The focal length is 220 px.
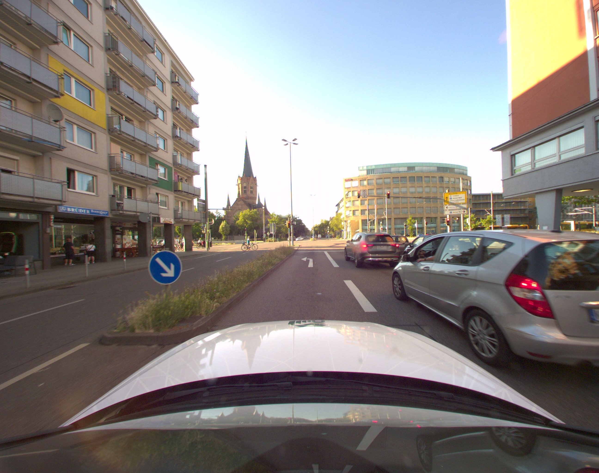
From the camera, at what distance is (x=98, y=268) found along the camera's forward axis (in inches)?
495

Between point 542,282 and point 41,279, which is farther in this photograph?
point 41,279

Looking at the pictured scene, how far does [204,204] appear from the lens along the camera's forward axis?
30948 mm

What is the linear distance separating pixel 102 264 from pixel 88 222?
5351mm

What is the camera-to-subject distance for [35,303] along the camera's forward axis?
241 inches

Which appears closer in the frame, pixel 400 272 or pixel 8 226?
pixel 400 272

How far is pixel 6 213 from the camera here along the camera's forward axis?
1051 centimetres

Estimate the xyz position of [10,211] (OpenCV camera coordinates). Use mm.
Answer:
(-13786, -1112, 10558)

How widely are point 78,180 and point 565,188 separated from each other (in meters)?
30.7

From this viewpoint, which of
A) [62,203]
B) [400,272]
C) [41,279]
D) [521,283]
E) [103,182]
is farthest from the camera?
[103,182]

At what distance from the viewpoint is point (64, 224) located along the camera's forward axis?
1523 cm

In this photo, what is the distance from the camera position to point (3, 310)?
5.61 metres

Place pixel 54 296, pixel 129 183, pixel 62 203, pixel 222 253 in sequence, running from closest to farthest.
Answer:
pixel 54 296 → pixel 62 203 → pixel 129 183 → pixel 222 253

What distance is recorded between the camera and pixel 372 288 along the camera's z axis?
20.4 feet

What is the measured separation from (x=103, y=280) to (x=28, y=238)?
6.57m

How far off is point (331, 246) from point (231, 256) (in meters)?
12.1

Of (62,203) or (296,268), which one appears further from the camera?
(62,203)

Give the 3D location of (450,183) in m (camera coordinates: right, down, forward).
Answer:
(52.05, -18.08, 79.41)

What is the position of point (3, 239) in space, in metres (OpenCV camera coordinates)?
(-15.32, 0.23, 11.42)

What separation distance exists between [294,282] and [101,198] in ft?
52.4

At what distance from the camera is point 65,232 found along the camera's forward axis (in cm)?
1790

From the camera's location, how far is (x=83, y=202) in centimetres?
1388

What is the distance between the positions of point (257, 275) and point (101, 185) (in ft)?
48.7
